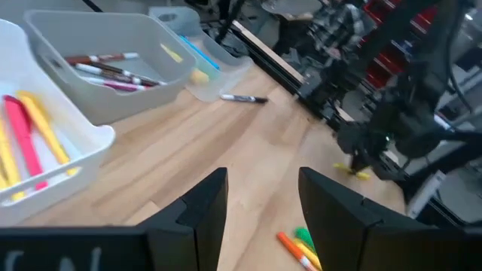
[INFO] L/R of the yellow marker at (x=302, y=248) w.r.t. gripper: Right
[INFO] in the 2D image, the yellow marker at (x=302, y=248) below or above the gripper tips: Below
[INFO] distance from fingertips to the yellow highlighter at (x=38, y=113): 30 centimetres
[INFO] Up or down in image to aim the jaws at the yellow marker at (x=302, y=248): Down
